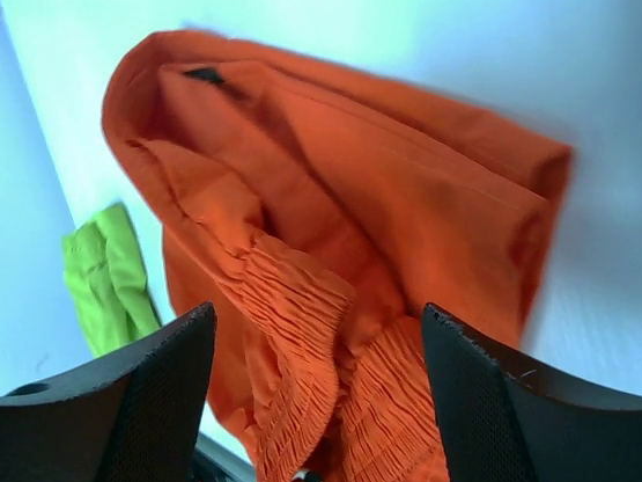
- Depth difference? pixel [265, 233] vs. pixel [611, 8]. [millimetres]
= 79
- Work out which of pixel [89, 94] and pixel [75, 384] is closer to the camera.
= pixel [75, 384]
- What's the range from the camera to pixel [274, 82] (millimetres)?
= 247
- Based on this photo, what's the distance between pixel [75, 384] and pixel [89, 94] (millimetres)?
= 528
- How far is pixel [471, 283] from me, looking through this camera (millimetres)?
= 186
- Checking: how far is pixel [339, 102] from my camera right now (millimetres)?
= 215
